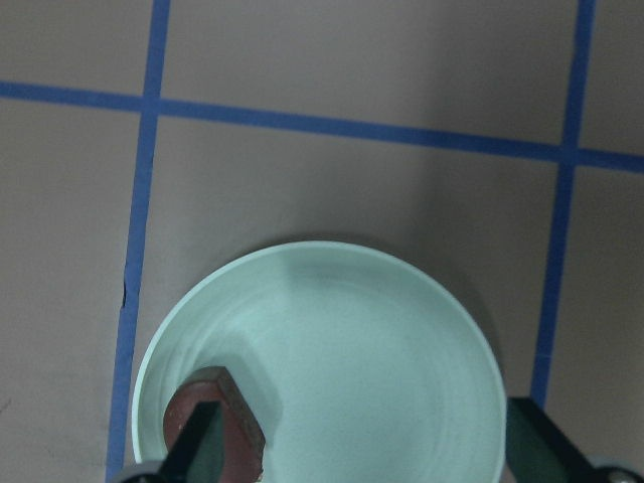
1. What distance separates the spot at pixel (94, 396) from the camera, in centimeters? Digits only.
27.3
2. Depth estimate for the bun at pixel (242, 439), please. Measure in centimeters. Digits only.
23.6
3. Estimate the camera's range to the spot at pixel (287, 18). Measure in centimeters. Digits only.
26.3
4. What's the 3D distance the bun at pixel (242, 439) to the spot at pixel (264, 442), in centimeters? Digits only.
2.9
